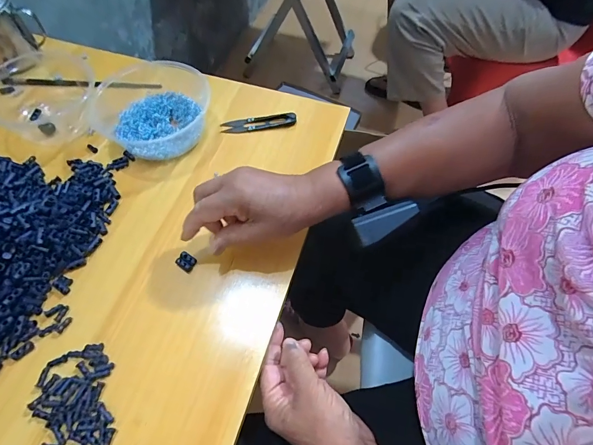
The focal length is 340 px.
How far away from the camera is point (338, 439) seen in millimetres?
273

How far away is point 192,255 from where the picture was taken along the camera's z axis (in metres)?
0.37

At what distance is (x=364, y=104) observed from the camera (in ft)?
4.33

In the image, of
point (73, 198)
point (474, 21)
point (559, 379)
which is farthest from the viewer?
point (474, 21)

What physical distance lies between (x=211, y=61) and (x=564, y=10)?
0.96 meters

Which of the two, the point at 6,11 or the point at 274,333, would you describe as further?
the point at 6,11

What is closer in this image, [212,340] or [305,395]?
[305,395]

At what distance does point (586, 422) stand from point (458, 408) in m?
0.10

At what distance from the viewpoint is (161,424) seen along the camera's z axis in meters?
0.30

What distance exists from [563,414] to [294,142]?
15.65 inches

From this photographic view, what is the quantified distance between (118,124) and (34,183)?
0.393ft

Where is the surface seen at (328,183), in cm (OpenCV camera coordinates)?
(3.1, -3.7, 32.6)

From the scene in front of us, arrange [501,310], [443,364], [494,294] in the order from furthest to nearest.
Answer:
[443,364] > [494,294] > [501,310]

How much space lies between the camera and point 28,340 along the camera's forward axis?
0.33 metres

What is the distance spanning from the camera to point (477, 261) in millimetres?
321

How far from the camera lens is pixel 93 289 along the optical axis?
0.35 m

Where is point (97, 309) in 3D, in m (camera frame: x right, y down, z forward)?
(-0.200, 0.087, 0.343)

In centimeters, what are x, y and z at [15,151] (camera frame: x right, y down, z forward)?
(-36.1, -9.2, 43.9)

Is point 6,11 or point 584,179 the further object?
point 6,11

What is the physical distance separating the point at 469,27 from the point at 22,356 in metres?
0.95

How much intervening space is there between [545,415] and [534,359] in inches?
1.16

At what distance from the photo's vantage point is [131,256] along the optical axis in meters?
0.37

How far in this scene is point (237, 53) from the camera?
49.86 inches
